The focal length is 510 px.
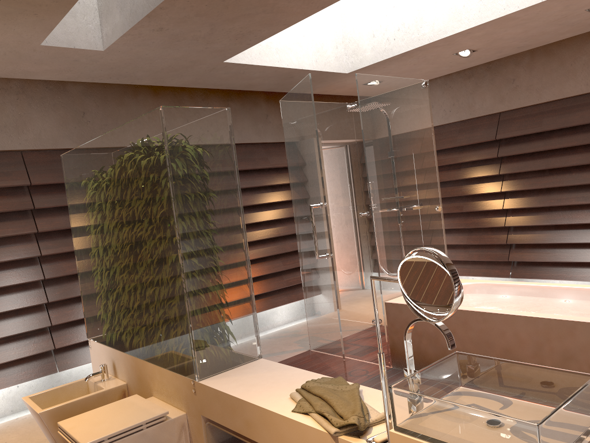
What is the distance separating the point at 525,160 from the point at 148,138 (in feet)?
14.2

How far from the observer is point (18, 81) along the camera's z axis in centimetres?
409

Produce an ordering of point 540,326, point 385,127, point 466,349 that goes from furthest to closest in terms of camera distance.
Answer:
point 385,127, point 466,349, point 540,326

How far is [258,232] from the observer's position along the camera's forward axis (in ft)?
18.1

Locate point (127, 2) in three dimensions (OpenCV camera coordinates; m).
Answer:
(-1.02, -1.33, 3.11)

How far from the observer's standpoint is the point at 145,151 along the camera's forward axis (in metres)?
2.34

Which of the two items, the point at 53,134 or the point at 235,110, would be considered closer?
the point at 53,134

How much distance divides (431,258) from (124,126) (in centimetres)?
181

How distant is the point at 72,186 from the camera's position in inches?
125

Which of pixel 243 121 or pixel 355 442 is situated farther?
pixel 243 121

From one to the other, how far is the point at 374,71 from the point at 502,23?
1.38 metres

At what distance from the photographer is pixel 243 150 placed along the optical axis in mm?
5517

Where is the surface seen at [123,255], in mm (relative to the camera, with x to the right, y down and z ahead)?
(-902, 180, 2689)

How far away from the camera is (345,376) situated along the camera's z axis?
3.68m

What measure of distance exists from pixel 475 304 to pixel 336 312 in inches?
40.4

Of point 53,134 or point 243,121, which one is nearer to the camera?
point 53,134

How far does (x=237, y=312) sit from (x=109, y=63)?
2.37 metres

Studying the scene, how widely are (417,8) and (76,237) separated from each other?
3.27 metres

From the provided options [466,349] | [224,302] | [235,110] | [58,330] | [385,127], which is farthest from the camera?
[235,110]

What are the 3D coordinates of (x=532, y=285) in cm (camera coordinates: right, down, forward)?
(176, 47, 378)

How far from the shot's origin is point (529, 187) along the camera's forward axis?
17.4ft

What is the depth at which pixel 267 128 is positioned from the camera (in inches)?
224

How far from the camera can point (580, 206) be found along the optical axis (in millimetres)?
5028
